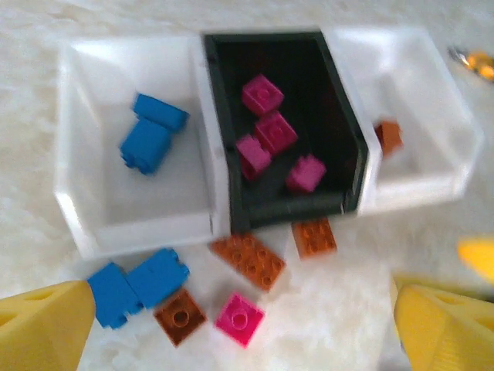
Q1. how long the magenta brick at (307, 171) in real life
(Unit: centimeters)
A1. ~3.9 cm.

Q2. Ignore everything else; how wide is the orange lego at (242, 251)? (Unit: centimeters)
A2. ~3.2 cm.

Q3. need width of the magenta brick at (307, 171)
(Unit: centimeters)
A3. ~2.8 cm.

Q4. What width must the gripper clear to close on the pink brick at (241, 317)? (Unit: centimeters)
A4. ~3.0 cm.

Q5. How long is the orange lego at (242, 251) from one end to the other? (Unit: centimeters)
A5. ~5.5 cm.

